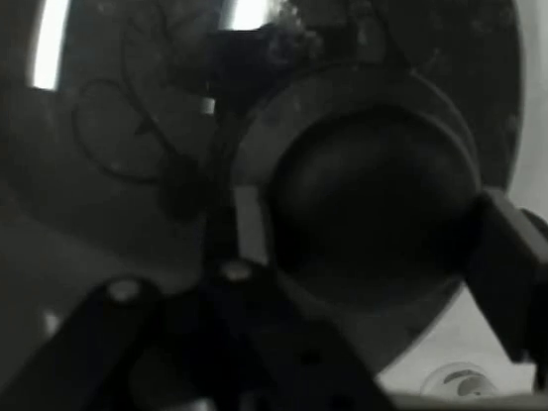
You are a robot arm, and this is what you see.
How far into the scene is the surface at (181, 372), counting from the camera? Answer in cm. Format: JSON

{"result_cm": 11.9}

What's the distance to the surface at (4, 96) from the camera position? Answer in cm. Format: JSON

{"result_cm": 19.7}

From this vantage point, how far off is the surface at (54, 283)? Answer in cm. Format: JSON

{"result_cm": 21.1}

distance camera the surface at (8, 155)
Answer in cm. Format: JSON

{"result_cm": 20.1}

